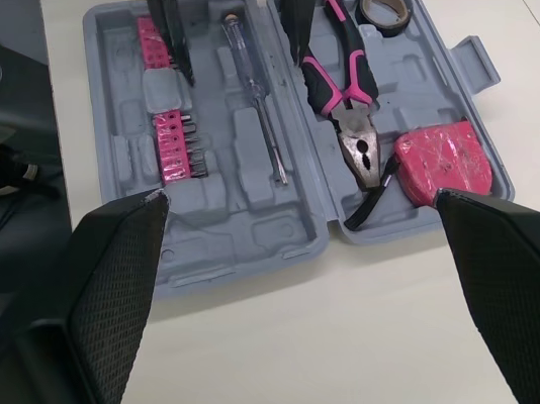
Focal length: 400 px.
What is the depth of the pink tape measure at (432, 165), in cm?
26.4
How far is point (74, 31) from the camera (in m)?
0.28
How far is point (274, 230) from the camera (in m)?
0.23
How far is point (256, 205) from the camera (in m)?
0.23
